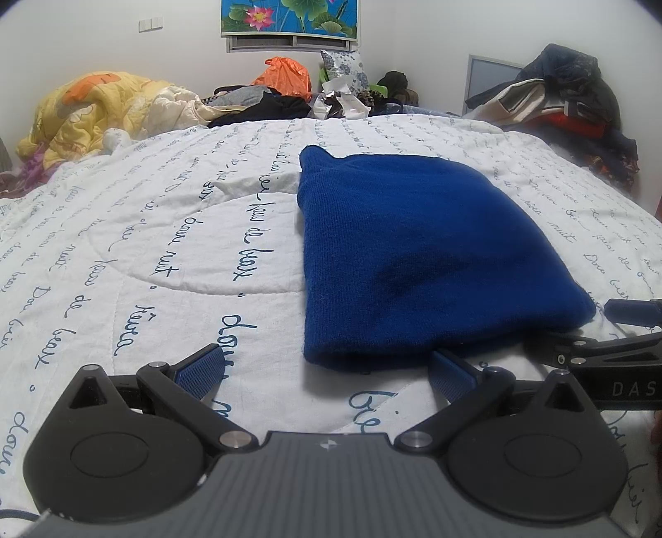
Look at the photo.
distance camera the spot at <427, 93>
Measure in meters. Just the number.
2.45
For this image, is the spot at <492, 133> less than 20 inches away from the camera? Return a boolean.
False
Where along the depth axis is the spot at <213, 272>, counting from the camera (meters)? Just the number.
0.21
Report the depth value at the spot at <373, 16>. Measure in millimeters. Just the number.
2137
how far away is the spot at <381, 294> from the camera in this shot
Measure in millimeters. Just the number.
152
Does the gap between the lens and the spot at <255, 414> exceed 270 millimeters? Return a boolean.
False
